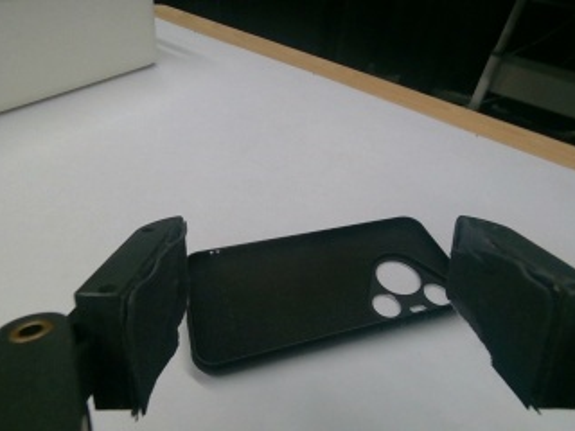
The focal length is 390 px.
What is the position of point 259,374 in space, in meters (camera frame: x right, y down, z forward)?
(-0.014, 0.080, 0.195)

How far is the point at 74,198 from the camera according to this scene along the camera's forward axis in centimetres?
27.6

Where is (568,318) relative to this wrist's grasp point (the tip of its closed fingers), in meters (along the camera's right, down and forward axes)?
(0.040, 0.011, -0.046)

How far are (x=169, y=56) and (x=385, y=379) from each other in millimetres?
436

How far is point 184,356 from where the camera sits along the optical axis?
19.8cm

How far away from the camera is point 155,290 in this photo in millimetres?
74

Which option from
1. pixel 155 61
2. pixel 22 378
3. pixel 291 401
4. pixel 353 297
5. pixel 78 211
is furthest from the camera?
pixel 155 61

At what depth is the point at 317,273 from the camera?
9.58 inches

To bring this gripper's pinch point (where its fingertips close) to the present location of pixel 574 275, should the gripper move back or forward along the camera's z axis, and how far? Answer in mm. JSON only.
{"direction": "back", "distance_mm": 42}

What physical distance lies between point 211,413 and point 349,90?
373mm

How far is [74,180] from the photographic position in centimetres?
29.1

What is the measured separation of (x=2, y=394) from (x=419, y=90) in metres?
2.21

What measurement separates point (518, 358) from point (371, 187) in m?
0.25

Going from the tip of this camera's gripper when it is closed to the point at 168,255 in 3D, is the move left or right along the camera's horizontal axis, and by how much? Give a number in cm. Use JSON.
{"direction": "left", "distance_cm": 3.2}

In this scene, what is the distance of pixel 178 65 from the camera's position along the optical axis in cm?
45.6

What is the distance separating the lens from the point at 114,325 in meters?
0.06

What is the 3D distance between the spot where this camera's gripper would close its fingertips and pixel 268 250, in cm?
14.3

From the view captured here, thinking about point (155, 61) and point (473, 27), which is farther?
point (473, 27)

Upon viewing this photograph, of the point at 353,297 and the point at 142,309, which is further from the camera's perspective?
the point at 353,297

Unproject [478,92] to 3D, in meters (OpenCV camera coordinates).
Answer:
(0.743, -0.479, 1.519)

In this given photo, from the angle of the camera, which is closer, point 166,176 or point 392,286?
point 392,286

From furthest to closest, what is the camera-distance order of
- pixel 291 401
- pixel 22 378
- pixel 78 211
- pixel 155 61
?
1. pixel 155 61
2. pixel 78 211
3. pixel 291 401
4. pixel 22 378

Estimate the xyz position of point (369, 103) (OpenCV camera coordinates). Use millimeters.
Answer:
(90, -123, 430)

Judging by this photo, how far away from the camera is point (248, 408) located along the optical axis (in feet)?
0.60

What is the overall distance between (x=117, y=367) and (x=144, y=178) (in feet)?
0.83

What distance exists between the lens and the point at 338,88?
1.471 ft

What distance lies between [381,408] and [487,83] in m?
1.62
